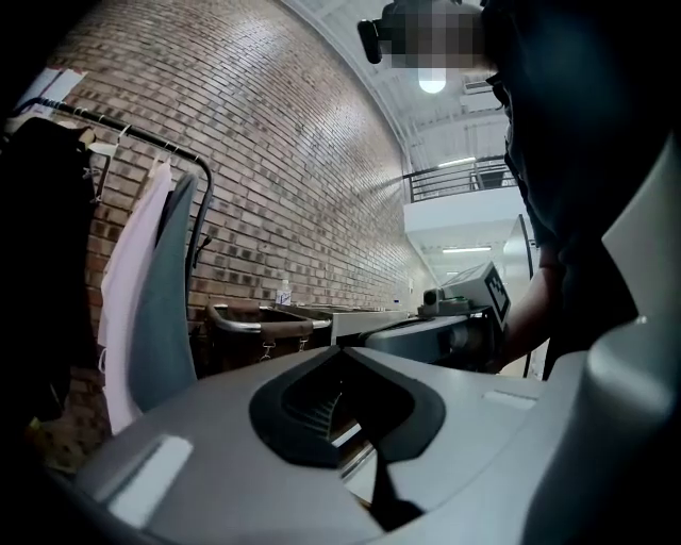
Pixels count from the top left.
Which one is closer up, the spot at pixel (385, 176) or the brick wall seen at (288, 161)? brick wall seen at (288, 161)
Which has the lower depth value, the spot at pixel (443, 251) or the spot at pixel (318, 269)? spot at pixel (318, 269)
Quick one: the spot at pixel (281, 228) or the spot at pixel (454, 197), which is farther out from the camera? spot at pixel (454, 197)
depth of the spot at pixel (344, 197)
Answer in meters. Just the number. 1.38
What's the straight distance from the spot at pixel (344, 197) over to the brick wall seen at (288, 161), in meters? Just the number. 0.60
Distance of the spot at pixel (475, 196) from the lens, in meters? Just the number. 2.17
